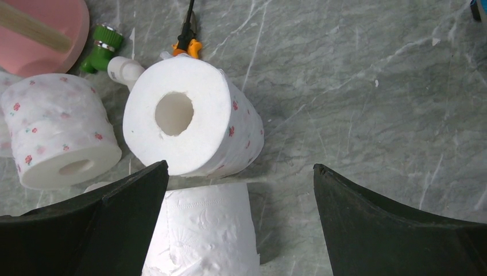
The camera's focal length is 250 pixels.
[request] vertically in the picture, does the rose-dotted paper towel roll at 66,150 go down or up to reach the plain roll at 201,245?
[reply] down
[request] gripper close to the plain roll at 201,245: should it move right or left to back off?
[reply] right
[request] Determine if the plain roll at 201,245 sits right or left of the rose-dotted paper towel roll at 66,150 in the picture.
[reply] right
